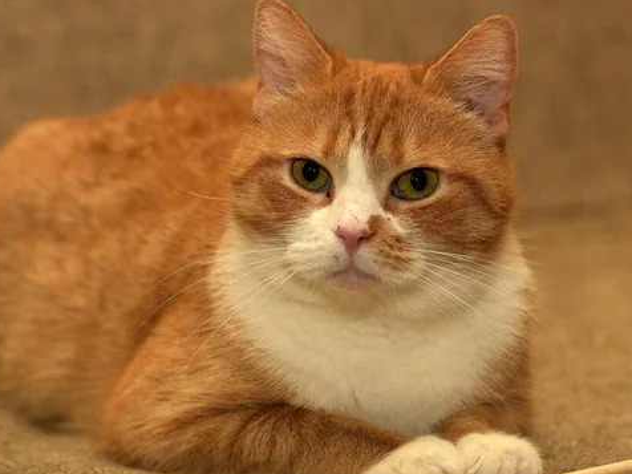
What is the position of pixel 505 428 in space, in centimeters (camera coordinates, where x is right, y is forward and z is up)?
(41, 245, -41)

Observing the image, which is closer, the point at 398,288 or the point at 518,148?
the point at 398,288

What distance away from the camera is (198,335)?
2.51 metres

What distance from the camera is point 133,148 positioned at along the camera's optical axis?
3.15 metres

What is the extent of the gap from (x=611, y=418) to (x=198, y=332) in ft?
3.50

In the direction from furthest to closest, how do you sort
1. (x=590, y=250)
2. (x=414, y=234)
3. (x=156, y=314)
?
(x=590, y=250)
(x=156, y=314)
(x=414, y=234)

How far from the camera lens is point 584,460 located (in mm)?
2474

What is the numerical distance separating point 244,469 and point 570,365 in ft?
4.49

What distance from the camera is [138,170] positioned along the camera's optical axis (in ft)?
10.0

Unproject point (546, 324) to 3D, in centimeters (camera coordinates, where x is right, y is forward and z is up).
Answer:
(75, 370, -29)

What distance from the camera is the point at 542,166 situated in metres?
5.13

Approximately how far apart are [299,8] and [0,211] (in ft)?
6.69

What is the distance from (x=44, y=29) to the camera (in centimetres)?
464

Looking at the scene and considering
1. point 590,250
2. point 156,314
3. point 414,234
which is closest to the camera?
point 414,234

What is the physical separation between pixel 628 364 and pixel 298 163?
4.72 ft

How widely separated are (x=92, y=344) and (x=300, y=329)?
75cm

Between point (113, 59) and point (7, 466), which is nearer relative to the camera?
point (7, 466)

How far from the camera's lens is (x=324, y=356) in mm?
2382

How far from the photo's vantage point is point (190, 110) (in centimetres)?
321

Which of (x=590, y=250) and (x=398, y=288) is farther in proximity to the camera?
(x=590, y=250)

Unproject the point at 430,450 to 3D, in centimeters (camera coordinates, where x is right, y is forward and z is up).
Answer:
(22, 216, -41)

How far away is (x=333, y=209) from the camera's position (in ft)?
7.22

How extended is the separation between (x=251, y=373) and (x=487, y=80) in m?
0.80
